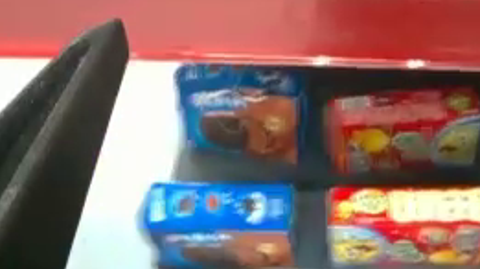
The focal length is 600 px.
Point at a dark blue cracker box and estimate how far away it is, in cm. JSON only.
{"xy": [216, 223], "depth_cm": 47.6}
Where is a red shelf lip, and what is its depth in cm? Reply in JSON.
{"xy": [285, 21], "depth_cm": 24.9}
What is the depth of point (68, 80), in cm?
10.5
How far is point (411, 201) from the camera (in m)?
0.489
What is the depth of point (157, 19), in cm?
25.2
